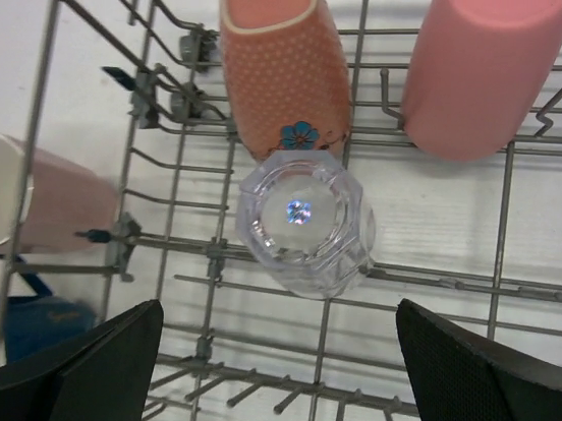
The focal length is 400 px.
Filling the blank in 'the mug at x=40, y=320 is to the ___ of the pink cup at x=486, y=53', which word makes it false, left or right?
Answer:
right
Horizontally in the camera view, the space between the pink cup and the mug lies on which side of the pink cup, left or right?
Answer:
left
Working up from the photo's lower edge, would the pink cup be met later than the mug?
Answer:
yes
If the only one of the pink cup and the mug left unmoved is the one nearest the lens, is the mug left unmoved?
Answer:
no
